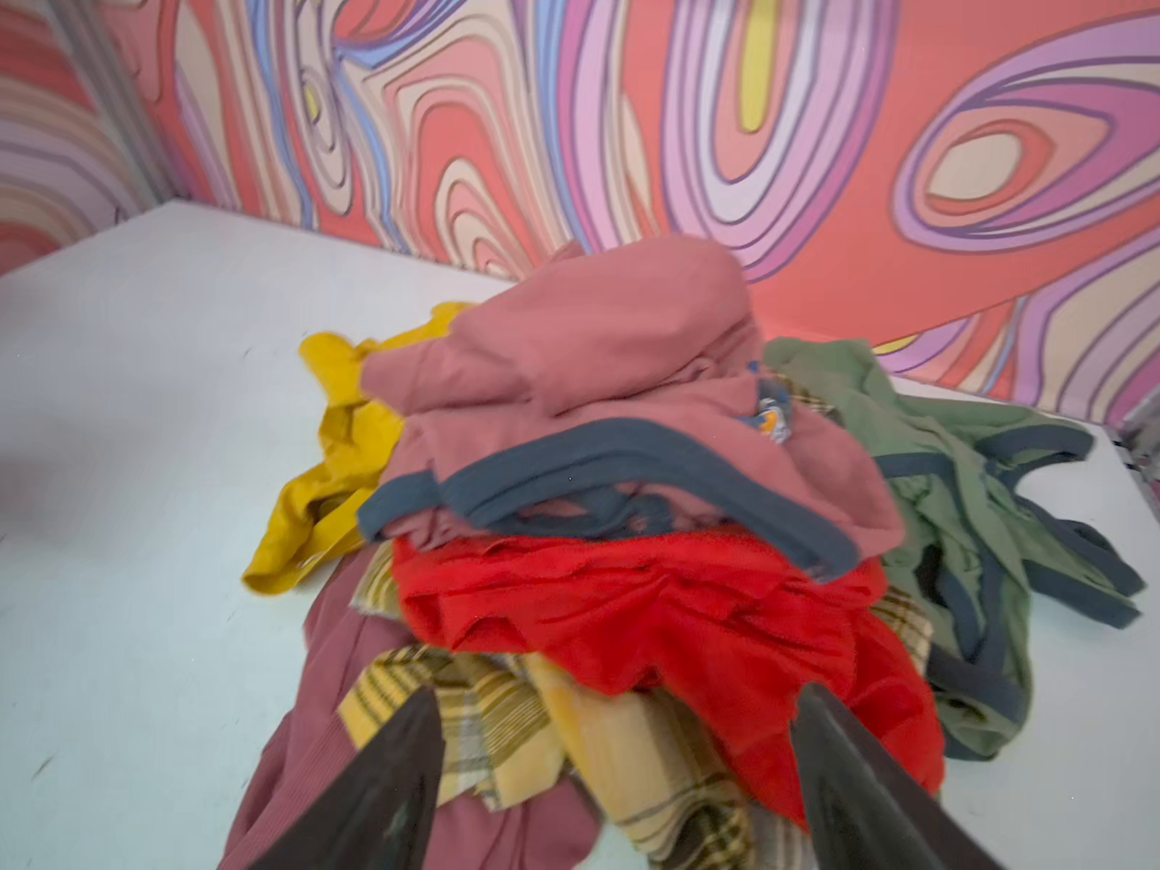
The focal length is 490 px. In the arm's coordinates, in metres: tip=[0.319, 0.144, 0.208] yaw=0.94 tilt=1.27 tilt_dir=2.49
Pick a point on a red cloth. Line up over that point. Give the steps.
Red cloth: at (689, 611)
Going straight down, the gripper lands at: (578, 862)
Offset right in the picture ≈ 0.039 m
Offset up in the picture ≈ 0.063 m
Picture right, in the arm's axes = (cos(yaw), sin(yaw)) = (cos(0.94), sin(0.94)) = (0.590, 0.808)
Picture up, in the arm's axes = (-sin(yaw), cos(yaw)) = (-0.808, 0.590)
Move = offset right × picture right + offset up × picture up = 0.039 × (0.590, 0.808) + 0.063 × (-0.808, 0.590) = (-0.028, 0.069) m
New position = tip + move = (0.319, 0.144) + (-0.028, 0.069) = (0.291, 0.213) m
Length of the move = √((-0.028)² + 0.069²) = 0.074 m
Lined up before moving (within 0.02 m)? 0.074 ≥ 0.02, so no
